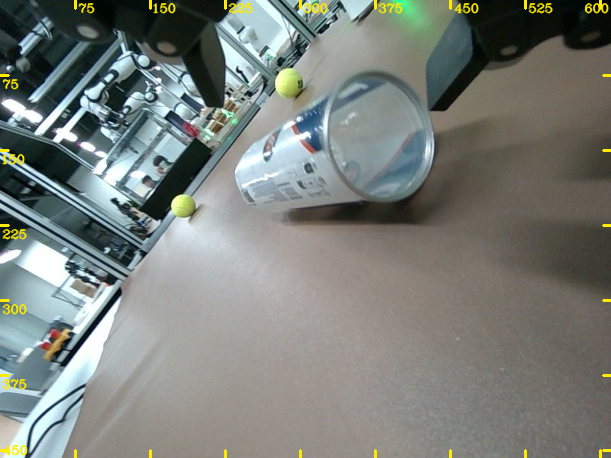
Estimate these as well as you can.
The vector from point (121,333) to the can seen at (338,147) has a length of 72 centimetres.
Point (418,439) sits 13 centimetres from the camera.
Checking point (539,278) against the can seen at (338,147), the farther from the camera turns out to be the can seen at (338,147).
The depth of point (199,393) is 29 centimetres.
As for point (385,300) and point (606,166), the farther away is point (385,300).
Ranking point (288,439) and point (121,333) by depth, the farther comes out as point (121,333).
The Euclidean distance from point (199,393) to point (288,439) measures 14 centimetres.
